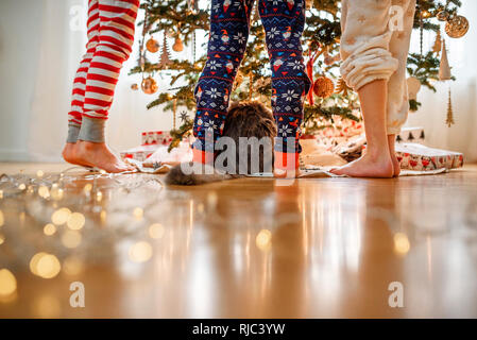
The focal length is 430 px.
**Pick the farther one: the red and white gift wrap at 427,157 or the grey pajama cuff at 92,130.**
red and white gift wrap

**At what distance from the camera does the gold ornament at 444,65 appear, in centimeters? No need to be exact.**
180

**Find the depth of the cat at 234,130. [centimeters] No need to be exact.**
126

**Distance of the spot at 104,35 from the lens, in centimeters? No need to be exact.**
132

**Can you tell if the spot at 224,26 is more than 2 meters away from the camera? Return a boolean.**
false

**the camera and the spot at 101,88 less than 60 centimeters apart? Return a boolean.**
false

